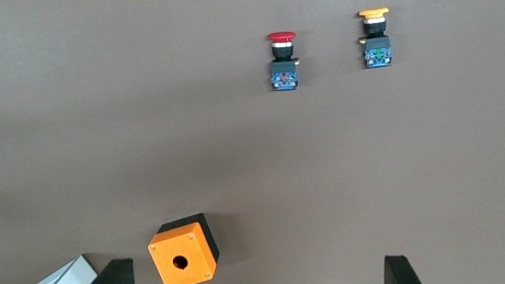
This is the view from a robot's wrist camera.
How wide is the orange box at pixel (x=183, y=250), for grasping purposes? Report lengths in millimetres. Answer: 90 millimetres or so.
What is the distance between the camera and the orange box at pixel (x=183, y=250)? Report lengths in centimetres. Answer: Depth: 60 centimetres.
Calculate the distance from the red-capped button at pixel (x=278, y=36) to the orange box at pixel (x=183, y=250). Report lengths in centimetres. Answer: Roughly 33 centimetres in a straight line.
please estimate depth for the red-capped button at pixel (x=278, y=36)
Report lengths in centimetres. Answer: Approximately 57 centimetres.
